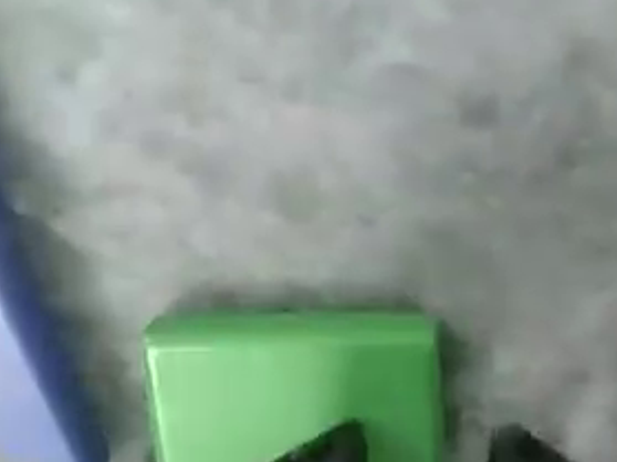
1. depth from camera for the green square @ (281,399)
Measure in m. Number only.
0.117
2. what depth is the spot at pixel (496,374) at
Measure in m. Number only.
0.123
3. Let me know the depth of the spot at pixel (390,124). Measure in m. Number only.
0.115
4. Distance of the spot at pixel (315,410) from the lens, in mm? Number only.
118
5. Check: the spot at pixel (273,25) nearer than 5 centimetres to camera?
No.
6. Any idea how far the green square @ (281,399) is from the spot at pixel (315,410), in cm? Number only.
0.4
